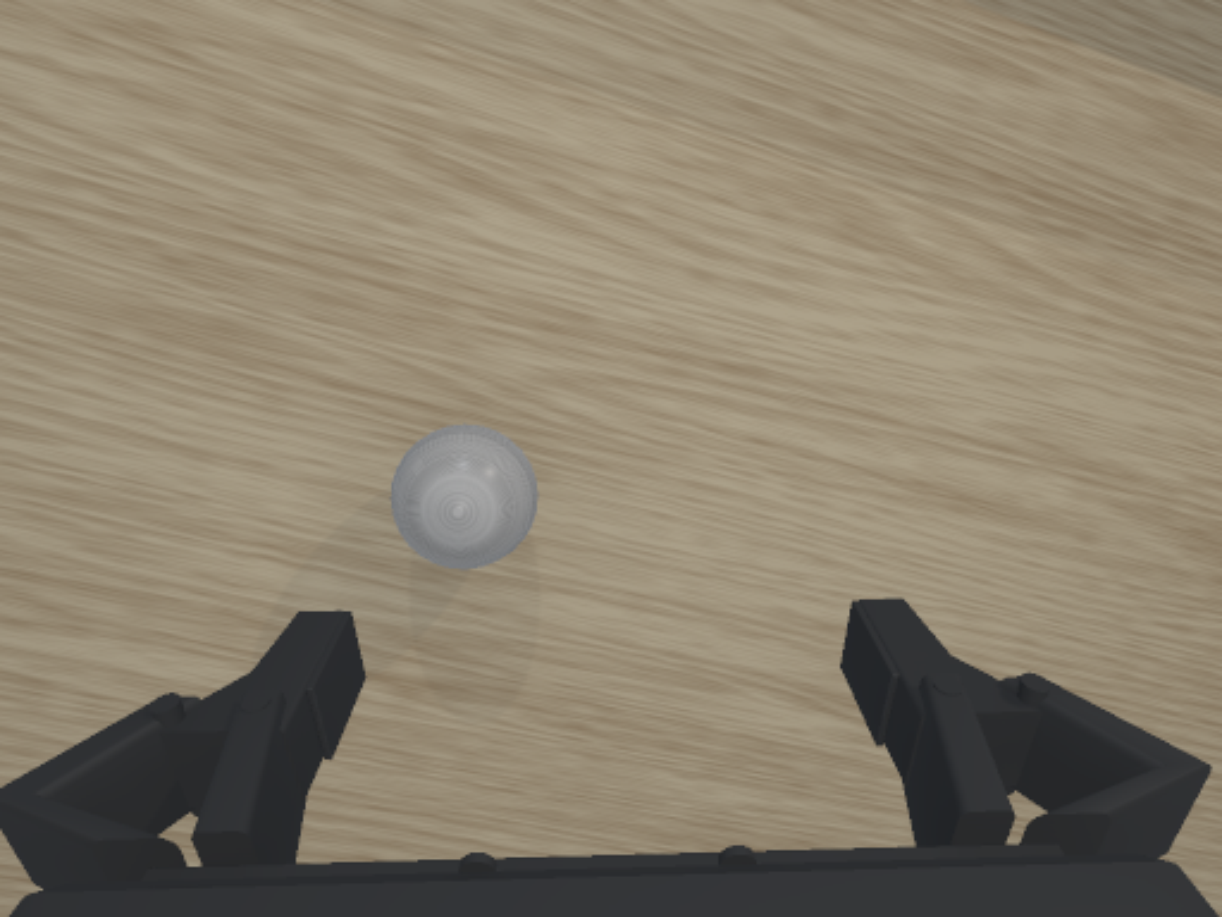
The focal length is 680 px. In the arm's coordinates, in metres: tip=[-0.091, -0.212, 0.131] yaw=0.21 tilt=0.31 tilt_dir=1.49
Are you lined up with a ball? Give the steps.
Ball: pixel (464, 497)
Where the gripper would land: (581, 545)
Error right in the picture ~ -0.031 m
Error up in the picture ~ 0.025 m
Picture right, in the arm's axes = (cos(yaw), sin(yaw)) = (cos(0.21), sin(0.21)) = (0.978, 0.208)
Picture up, in the arm's axes = (-sin(yaw), cos(yaw)) = (-0.208, 0.978)
Move = error right * picture right + error up * picture up = -0.031 * (0.978, 0.208) + 0.025 * (-0.208, 0.978) = (-0.036, 0.018) m
New position = tip + move = (-0.091, -0.212) + (-0.036, 0.018) = (-0.127, -0.194) m
Distance to move = sqrt((-0.036)**2 + 0.018**2) = 0.040 m
Lined up (within 0.02 m)? 0.040 >= 0.02, so no
